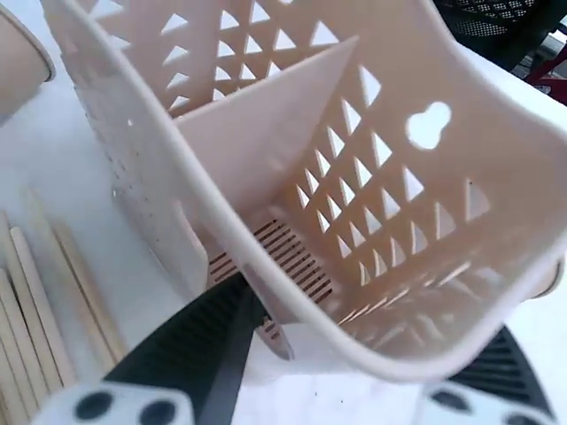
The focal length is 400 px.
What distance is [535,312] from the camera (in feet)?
0.84

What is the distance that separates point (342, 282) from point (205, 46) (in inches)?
5.38

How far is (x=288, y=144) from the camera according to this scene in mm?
188

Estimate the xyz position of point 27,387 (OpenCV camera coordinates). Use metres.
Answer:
(-0.117, 0.077, 0.176)

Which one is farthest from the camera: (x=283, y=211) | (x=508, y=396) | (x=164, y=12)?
(x=283, y=211)

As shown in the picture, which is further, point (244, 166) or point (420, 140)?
point (420, 140)

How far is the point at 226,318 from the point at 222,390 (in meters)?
0.02

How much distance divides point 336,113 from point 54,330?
164mm

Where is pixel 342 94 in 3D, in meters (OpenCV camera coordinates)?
(0.021, -0.051, 0.172)

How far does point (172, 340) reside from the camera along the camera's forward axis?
9.5 centimetres

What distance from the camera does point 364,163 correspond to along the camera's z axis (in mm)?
176

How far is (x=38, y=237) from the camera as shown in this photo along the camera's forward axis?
201 mm

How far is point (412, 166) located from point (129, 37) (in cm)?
12.3

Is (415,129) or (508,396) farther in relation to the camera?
(415,129)

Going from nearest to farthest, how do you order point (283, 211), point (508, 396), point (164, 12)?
point (508, 396)
point (164, 12)
point (283, 211)

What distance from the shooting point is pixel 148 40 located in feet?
0.54

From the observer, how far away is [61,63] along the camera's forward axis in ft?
0.78

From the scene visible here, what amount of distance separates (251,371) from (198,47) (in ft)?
0.52

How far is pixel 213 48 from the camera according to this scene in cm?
19.0

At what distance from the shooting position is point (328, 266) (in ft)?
0.72

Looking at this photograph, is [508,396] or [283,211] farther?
[283,211]

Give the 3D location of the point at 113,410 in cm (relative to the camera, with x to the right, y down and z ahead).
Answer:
(-3.2, 3.5, 7.2)

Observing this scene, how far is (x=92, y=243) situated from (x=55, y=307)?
0.04m
